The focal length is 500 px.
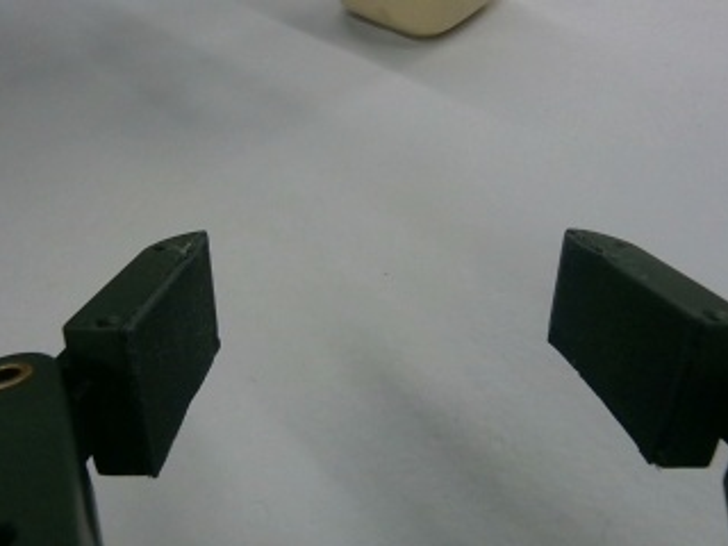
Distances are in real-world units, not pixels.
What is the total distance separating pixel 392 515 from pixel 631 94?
8.60 inches

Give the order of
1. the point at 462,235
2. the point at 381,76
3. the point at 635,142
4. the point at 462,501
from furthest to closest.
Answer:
the point at 381,76, the point at 635,142, the point at 462,235, the point at 462,501

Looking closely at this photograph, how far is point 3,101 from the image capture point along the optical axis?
269mm

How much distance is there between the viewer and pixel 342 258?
0.622 ft

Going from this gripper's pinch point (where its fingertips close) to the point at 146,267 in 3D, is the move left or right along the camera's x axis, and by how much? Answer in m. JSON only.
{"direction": "left", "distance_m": 0.044}

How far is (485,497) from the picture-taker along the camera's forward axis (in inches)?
5.35

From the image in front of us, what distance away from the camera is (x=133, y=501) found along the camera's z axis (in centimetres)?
14.1

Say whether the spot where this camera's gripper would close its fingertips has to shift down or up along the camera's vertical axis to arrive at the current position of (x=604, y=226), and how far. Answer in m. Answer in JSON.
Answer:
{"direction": "up", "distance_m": 0.024}

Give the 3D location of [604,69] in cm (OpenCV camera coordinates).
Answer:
(12.1, -10.3, 25.1)

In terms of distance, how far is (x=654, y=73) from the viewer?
0.246m

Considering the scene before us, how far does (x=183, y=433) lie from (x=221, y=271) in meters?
0.063

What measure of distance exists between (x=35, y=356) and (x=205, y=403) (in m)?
0.091

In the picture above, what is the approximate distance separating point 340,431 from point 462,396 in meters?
0.039

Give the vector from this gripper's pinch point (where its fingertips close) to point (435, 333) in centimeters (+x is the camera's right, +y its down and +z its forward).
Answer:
(1.9, 1.4, 5.5)

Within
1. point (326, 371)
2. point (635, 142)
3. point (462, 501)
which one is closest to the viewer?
point (462, 501)

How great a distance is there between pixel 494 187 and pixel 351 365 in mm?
98

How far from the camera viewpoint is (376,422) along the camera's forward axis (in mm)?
151

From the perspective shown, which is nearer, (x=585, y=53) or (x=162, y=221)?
(x=162, y=221)

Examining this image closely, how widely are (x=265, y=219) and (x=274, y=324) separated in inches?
2.01

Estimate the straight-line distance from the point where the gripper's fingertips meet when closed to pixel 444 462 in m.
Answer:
0.059

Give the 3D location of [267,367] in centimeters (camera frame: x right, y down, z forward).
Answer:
(-3.2, 3.1, 16.4)

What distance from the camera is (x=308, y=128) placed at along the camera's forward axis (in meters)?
0.238

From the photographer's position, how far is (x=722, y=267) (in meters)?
0.176

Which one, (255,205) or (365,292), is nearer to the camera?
(365,292)

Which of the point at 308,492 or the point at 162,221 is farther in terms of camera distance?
the point at 162,221

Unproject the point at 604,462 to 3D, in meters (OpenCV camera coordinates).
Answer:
(0.067, 0.053, 0.139)

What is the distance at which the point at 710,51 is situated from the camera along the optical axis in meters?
0.254
